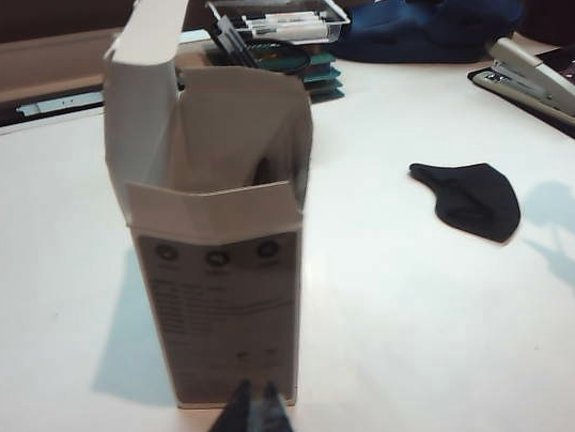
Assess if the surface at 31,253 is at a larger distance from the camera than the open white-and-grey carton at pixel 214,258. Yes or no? Yes.
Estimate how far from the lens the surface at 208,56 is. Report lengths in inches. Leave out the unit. 28.6
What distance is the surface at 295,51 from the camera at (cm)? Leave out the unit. 63.8
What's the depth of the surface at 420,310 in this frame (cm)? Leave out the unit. 39.5
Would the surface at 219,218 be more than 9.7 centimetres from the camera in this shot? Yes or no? Yes.
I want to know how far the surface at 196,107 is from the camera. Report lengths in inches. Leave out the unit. 12.1
